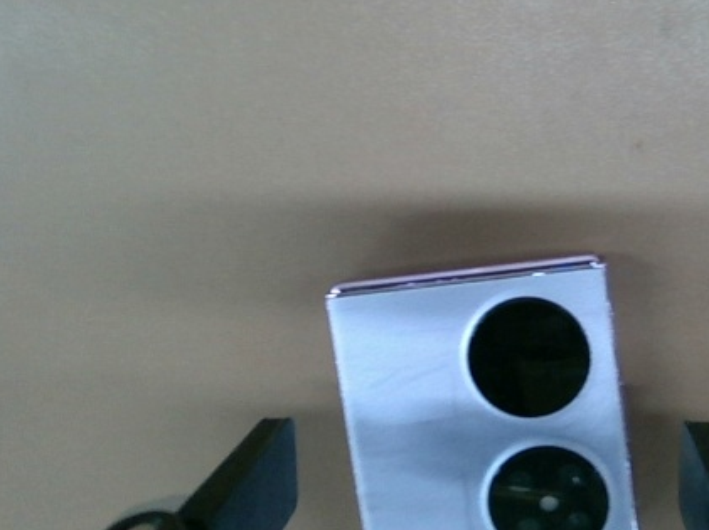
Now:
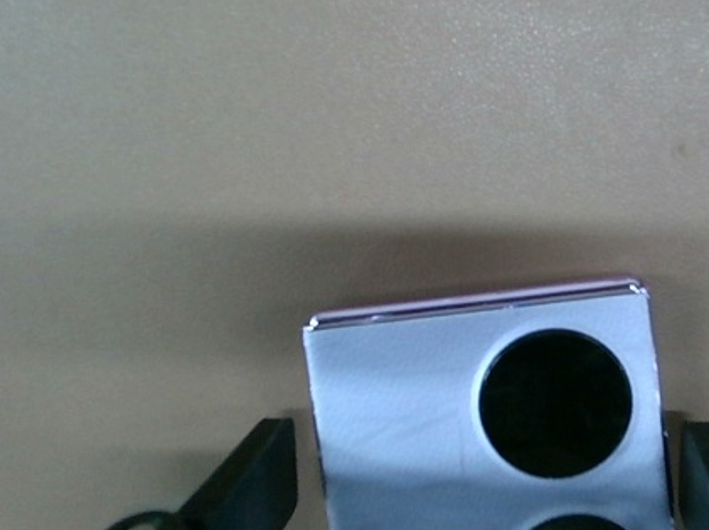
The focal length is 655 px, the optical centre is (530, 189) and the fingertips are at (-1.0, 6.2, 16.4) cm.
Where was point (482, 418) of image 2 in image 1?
[470, 368]
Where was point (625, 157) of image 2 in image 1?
[591, 153]
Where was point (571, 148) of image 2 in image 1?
[545, 147]
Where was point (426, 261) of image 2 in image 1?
[427, 241]
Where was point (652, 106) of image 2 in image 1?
[614, 110]
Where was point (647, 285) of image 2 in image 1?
[606, 261]
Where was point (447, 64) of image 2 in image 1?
[440, 77]
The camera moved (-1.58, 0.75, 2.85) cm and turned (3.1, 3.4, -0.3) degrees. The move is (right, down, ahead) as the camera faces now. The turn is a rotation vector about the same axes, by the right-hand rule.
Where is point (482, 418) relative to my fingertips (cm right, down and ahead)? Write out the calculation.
Match in image 1: (470, 368)
Lens distortion: small
Without the rotation = (470, 368) rotated by (-3.1, -3.4, 0.3) degrees = (428, 408)
Shift in x = 428 − 482 = -54 px
Pixels from centre = 428 − 530 = -102 px
Depth = (focal length × move right − pixels from centre × move ahead) / shift = (655 × (-1.58) − (-102) × 2.85) / (-54) = (-1034.9 − (-290.7)) / (-54) = -744.2 / (-54) = 13.8 cm
Right of the camera = (x − centre x) × depth / focal length = (482 − 530) × 13.8 / 655 = -1.0 cm
Down from the camera = (y − centre y) × depth / focal length = (418 − 189) × 13.8 / 655 = 4.8 cm
From the fingertips = (right, down, depth) − fingertips = (-1.0, 4.8, 13.8) − (-1.0, 6.2, 16.4) = (0.0, -1.4, -2.6) cm
Between the fingers? maybe
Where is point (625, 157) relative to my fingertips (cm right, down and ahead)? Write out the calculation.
Match in image 1: (591, 153)
Lens distortion: small
Without the rotation = (591, 153) rotated by (-3.1, -3.4, 0.3) degrees = (552, 189)
Shift in x = 552 − 625 = -73 px
Pixels from centre = 552 − 530 = 22 px
Depth = (focal length × move right − pixels from centre × move ahead) / shift = (655 × (-1.58) − 22 × 2.85) / (-73) = (-1034.9 − 62.7) / (-73) = -1097.6 / (-73) = 15.0 cm
Right of the camera = (x − centre x) × depth / focal length = (625 − 530) × 15.0 / 655 = 2.2 cm
Down from the camera = (y − centre y) × depth / focal length = (157 − 189) × 15.0 / 655 = -0.7 cm
From the fingertips = (right, down, depth) − fingertips = (2.2, -0.7, 15.0) − (-1.0, 6.2, 16.4) = (3.2, -6.9, -1.4) cm
Between the fingers? no
